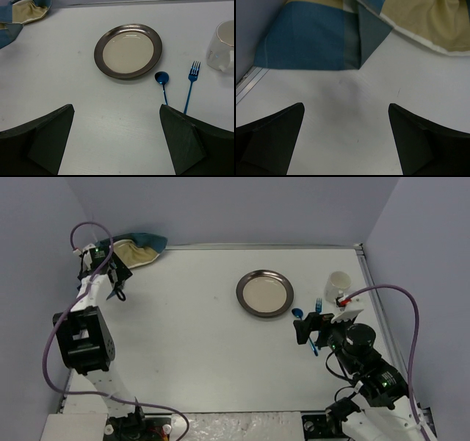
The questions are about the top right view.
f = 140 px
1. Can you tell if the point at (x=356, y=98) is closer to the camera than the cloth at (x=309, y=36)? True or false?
False.
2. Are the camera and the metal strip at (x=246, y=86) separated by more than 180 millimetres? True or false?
True.
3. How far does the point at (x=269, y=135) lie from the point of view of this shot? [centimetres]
8.9 centimetres.
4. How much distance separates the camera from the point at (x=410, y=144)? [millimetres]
95 millimetres.
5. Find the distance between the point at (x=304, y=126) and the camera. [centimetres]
24.5 centimetres.
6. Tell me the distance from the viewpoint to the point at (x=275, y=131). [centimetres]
9.5 centimetres.
